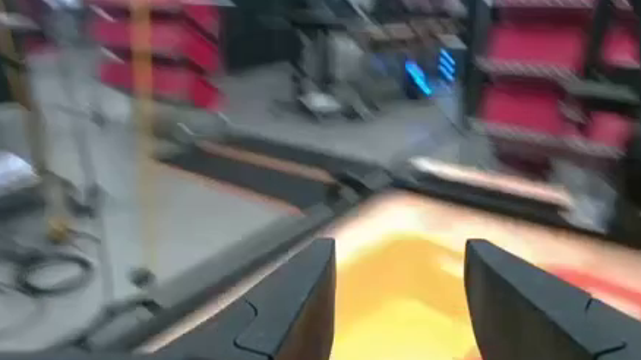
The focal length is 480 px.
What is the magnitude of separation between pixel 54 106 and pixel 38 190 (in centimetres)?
192.4

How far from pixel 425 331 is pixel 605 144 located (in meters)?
2.231

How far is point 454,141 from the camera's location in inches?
160.83

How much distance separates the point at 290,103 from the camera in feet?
17.312

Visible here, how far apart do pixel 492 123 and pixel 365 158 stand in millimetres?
1131

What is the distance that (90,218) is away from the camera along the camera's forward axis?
107.17 inches

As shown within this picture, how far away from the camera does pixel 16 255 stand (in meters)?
2.343

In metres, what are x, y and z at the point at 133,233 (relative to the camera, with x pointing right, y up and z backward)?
(-0.963, -0.278, -2.558)

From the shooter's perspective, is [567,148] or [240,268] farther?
[567,148]

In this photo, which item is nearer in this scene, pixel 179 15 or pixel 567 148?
pixel 567 148

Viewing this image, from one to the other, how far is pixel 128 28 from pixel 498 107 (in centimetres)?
296.5

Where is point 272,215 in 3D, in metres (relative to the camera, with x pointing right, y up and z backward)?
(-0.261, -0.202, -2.723)

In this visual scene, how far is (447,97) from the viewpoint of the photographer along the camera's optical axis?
212.29 inches

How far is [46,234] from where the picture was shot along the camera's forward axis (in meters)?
2.553

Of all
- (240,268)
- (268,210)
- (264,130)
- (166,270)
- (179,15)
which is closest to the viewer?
(240,268)

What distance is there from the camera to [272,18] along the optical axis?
189.51 inches

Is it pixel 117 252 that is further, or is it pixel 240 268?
pixel 117 252

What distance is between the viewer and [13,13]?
7.985ft

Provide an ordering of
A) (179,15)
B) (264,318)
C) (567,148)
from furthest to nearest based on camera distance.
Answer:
1. (179,15)
2. (567,148)
3. (264,318)

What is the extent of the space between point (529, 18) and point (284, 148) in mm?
2097

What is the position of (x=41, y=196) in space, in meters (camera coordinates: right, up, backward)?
(-1.619, -0.098, -2.909)

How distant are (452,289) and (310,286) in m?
0.415

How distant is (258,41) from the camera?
4.862 metres
